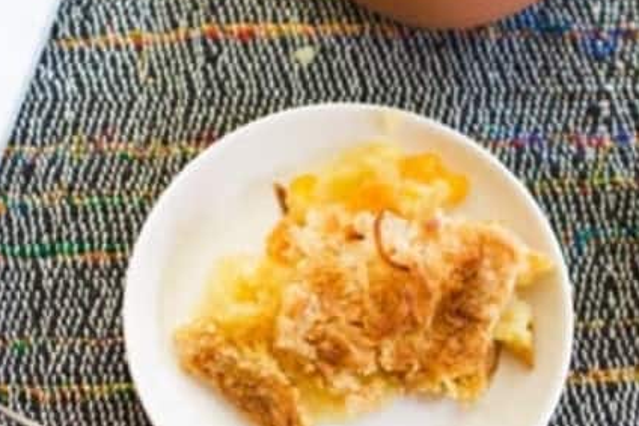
Query: At what distance from the camera does the golden brown crust at [363, 298] appear? Answer in a sentence.
Result: It's roughly 74.6 cm from the lens.
Query: How much distance lies between the point at [583, 36] and the golden brown crust at [363, 298], point to point? Answer in a sentence.
Result: The distance is about 15.5 cm.
Query: Say how far the point at [51, 194] is from the point at [309, 313]. Tell me briefly.
Result: Just about 11.6 cm.
